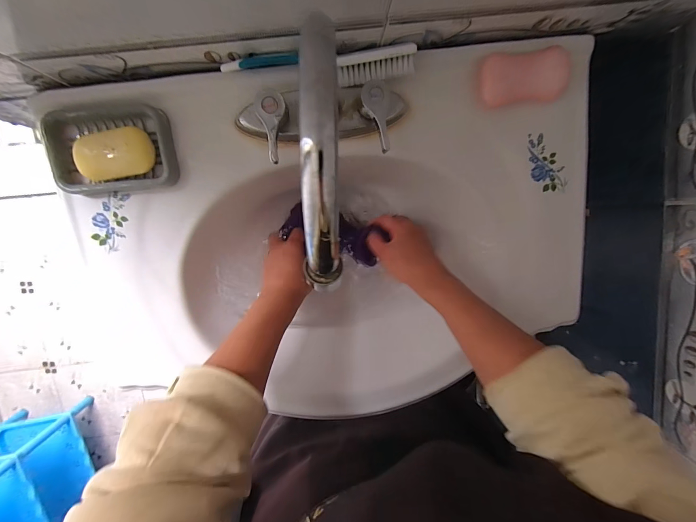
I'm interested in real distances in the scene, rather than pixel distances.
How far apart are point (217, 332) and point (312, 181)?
33.1 centimetres

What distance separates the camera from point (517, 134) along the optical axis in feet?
1.198

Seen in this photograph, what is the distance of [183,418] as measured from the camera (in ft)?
0.770

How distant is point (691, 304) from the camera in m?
0.380

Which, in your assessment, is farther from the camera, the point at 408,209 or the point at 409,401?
the point at 408,209

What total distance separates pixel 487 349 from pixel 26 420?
159.1 centimetres

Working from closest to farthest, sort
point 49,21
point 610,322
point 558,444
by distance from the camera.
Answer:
point 558,444
point 49,21
point 610,322

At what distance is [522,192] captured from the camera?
0.383 meters

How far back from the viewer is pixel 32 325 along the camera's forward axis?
1.099 m

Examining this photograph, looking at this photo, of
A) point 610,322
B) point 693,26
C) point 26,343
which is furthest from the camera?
point 26,343

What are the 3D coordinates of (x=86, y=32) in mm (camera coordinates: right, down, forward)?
(-253, -222, 308)

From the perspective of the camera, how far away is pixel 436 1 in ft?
1.287

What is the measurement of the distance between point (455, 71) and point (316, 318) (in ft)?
1.129

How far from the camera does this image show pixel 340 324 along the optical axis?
460 millimetres

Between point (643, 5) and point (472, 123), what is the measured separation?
17.9cm

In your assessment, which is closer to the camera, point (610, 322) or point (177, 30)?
point (177, 30)

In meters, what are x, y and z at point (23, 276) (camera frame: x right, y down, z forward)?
(-1.122, 0.054, 1.099)

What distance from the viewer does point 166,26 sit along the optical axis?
1.125ft

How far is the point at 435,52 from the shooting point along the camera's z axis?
0.322 m

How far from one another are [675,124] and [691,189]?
0.079m

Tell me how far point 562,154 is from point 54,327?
1534mm

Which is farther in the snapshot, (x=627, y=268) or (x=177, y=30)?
(x=627, y=268)

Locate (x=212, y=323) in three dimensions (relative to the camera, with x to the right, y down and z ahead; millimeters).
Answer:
(-172, 80, 403)
